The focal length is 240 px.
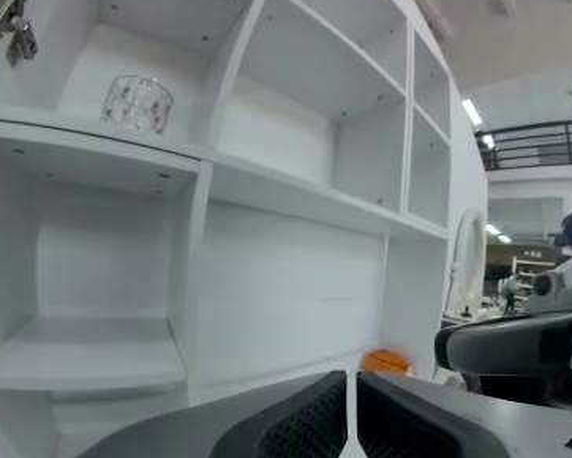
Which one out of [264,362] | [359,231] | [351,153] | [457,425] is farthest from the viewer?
[359,231]

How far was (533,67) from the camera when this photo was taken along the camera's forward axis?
239.1 cm

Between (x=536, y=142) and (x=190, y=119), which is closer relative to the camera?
(x=190, y=119)

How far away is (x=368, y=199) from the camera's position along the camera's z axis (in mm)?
569

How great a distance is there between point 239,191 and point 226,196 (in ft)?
0.227

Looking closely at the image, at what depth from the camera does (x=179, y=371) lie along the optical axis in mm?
254

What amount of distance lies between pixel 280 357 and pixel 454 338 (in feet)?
1.896

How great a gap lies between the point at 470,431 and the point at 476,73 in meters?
5.517

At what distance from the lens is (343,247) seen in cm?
72.2

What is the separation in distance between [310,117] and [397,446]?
28.19 inches

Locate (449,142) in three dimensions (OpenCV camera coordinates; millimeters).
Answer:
(510, -298, 644)

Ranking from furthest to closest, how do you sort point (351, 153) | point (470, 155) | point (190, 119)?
point (470, 155)
point (351, 153)
point (190, 119)

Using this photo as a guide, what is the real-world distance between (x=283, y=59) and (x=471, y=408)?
61.7 centimetres

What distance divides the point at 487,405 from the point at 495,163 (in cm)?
475.4

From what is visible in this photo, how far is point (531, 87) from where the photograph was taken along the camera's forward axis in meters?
2.571

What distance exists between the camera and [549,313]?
95 mm

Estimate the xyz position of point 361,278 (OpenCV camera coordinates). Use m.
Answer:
(0.248, 0.167, 0.761)

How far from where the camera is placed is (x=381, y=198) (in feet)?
1.760

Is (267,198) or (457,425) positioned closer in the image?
(457,425)

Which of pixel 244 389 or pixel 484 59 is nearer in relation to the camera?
pixel 244 389

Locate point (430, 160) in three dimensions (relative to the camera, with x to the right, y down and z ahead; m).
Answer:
(0.478, -0.249, 0.711)

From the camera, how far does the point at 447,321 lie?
103.0 centimetres

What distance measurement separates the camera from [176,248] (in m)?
0.372
